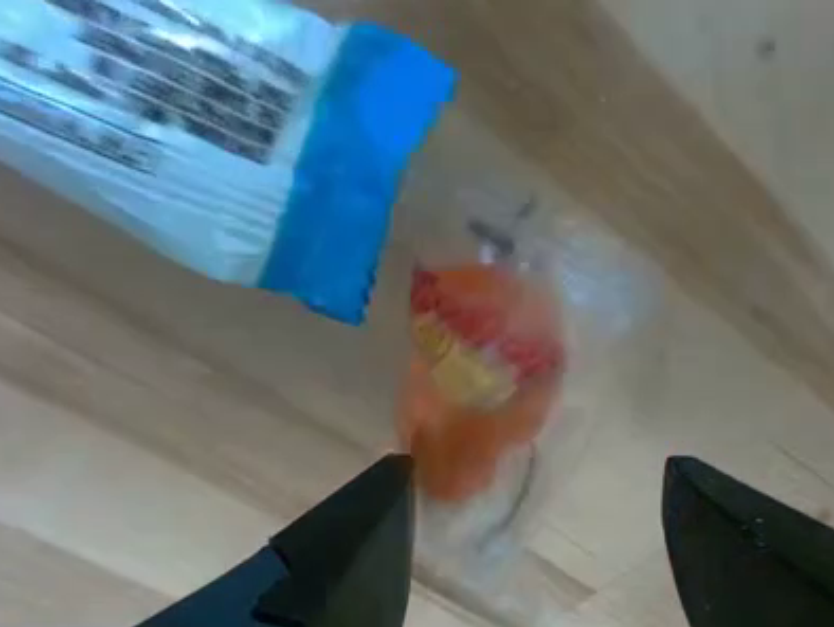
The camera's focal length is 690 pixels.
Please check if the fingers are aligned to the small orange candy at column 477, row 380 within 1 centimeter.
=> No
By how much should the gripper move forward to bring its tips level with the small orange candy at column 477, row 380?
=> I'd say 0.6 centimeters.
